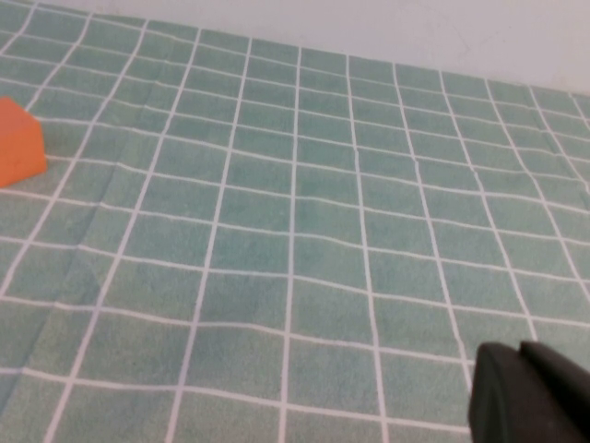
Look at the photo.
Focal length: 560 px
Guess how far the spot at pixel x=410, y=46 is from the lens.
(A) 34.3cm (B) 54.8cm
(B)

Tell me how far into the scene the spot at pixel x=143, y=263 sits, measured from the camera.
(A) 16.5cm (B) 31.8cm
(B)

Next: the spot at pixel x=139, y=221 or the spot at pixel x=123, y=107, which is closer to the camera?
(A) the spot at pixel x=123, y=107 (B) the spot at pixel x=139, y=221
(B)

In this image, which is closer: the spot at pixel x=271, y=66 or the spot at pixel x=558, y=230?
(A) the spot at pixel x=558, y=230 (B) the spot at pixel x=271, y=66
(A)

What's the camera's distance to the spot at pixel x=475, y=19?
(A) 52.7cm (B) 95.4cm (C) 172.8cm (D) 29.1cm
(A)

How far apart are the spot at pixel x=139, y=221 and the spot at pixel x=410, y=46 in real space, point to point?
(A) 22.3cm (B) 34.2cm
(B)

